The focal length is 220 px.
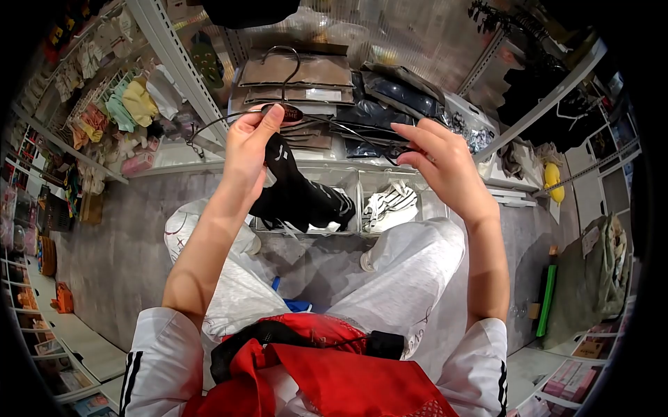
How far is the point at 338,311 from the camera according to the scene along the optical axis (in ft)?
1.480

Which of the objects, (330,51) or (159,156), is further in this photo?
(159,156)

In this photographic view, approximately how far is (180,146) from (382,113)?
83.6 centimetres

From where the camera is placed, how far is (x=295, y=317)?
0.395 m

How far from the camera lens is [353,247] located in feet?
2.732

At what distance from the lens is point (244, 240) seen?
0.588m

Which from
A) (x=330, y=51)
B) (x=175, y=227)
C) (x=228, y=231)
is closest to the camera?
(x=228, y=231)

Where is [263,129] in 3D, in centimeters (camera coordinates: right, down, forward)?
(-5.9, -8.0, 20.1)

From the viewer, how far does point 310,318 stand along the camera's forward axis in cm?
39.4

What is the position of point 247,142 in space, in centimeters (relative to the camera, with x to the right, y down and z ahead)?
(-7.6, -6.8, 20.3)

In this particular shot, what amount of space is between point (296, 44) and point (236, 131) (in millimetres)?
549

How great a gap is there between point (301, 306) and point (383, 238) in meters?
0.294

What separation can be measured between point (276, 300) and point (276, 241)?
0.376 metres

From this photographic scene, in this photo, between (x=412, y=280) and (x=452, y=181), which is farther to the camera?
(x=412, y=280)

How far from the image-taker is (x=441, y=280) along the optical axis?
0.350 m

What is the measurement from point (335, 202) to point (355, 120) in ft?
1.165

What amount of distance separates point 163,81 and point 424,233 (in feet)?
2.556

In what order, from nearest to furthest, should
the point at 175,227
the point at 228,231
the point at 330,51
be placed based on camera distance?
the point at 228,231 → the point at 175,227 → the point at 330,51

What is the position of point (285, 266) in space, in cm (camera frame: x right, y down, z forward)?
(-14.2, 22.8, 81.3)

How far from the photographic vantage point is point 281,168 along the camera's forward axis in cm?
28.4

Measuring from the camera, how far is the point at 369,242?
32.46 inches

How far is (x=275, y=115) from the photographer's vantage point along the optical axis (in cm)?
19.7

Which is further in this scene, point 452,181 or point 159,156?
point 159,156
